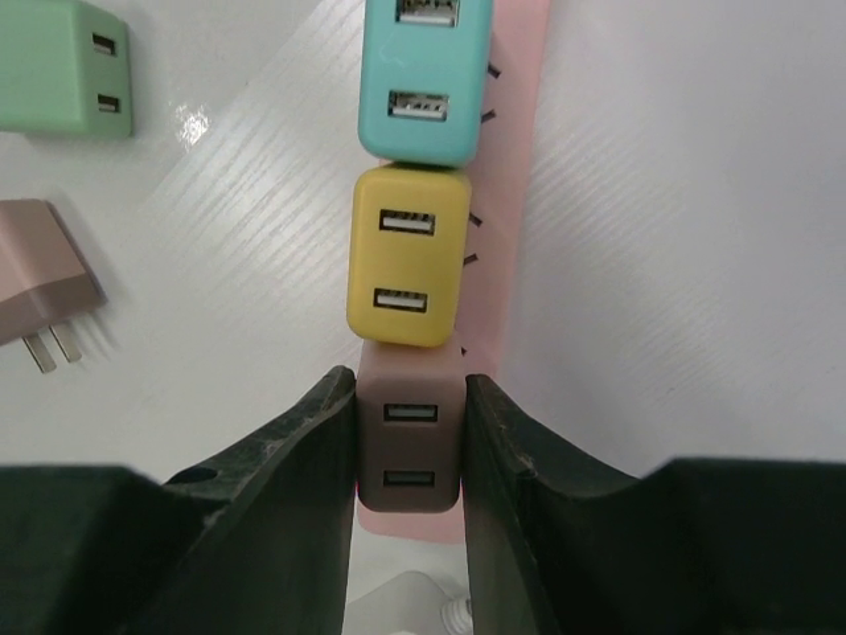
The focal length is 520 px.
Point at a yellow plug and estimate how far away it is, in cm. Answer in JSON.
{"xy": [410, 212], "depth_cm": 11.6}
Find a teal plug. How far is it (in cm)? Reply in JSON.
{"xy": [62, 46], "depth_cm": 15.5}
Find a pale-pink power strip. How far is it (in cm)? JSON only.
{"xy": [500, 171], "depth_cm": 15.1}
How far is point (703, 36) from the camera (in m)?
0.16
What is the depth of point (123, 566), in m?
0.04
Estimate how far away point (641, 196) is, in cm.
17.7
